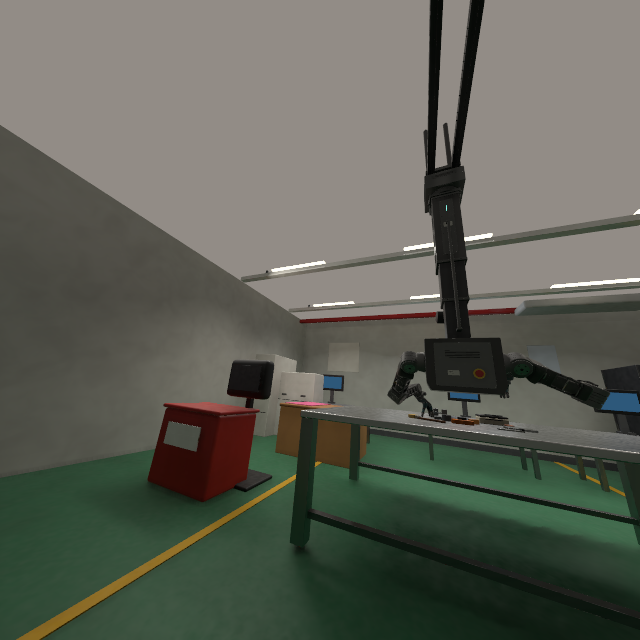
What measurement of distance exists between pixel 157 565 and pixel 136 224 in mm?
3765

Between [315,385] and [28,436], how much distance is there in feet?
12.778

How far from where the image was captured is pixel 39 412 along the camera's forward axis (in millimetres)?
2332

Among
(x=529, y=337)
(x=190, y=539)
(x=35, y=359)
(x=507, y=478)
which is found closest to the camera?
(x=190, y=539)

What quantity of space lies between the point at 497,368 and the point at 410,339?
5660mm

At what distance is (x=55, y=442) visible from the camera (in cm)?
242.3

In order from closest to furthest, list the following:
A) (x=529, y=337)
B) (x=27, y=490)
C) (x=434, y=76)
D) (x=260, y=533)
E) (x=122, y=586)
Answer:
(x=434, y=76) < (x=122, y=586) < (x=260, y=533) < (x=27, y=490) < (x=529, y=337)

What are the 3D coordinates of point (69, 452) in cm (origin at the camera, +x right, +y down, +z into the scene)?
(-277.4, 146.7, 251.5)

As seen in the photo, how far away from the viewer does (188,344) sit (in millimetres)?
3865

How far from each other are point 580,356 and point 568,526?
179.52 inches

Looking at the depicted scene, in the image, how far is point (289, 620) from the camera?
103.0 centimetres

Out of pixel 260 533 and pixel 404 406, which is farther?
pixel 404 406

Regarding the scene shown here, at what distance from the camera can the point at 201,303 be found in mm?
4134

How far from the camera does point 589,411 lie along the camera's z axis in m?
4.632

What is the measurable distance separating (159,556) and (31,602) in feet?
1.588

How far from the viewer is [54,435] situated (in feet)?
7.937

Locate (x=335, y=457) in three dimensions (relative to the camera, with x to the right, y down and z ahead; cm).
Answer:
(22.2, 196.9, 325.2)

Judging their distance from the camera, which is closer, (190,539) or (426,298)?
(190,539)

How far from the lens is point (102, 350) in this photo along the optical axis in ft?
9.243

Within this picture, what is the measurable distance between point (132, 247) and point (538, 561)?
5.172 m

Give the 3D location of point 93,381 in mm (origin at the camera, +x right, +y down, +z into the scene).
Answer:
(-2719, 738, 2726)

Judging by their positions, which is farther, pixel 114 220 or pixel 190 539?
pixel 114 220

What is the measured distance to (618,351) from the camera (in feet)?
15.506
